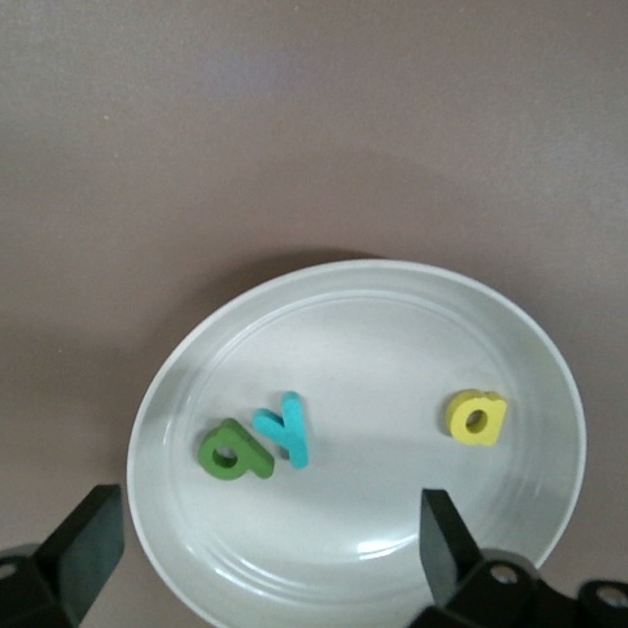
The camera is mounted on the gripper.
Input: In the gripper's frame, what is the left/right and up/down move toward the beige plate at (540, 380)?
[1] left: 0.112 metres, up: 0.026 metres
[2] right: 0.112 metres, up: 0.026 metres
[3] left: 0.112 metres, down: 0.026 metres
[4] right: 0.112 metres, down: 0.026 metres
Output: 2
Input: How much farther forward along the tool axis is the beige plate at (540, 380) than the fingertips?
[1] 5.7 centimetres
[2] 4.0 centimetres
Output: 1
